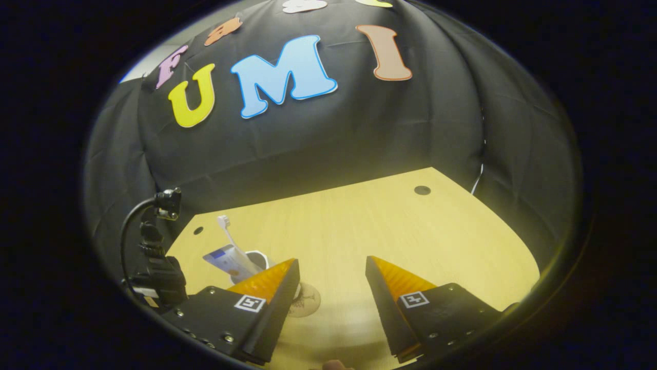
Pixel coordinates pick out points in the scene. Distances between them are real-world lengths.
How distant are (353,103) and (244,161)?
456 mm

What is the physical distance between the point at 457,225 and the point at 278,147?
599 mm

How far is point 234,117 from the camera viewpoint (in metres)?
0.489

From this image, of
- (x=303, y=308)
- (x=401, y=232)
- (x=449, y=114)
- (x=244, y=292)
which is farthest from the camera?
(x=449, y=114)

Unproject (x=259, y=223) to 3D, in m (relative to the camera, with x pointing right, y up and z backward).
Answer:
(-0.229, -0.126, -0.497)

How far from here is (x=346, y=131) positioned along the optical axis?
49.3 cm

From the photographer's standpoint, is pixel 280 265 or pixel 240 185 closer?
pixel 280 265

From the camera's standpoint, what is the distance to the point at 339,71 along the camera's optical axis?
14.83 inches

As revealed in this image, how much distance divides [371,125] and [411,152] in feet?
0.572

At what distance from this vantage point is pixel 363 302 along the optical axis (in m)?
0.221

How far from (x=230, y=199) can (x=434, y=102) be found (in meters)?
0.914

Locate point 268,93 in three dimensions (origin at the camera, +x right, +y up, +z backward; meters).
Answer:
(-0.206, 0.370, -0.443)

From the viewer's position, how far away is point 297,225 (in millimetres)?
456

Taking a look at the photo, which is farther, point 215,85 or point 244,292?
point 215,85

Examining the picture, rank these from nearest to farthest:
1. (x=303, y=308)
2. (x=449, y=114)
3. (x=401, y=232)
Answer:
(x=303, y=308) < (x=401, y=232) < (x=449, y=114)

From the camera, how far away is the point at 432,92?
37.2 centimetres

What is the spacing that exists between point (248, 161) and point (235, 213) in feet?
0.782

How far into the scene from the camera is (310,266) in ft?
1.044

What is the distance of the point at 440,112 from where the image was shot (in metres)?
0.406

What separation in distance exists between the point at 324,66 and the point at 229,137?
0.447 metres

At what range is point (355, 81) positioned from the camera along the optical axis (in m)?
0.392

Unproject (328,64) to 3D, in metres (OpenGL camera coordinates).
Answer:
(-0.002, 0.431, -0.364)

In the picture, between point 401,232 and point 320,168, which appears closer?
point 401,232
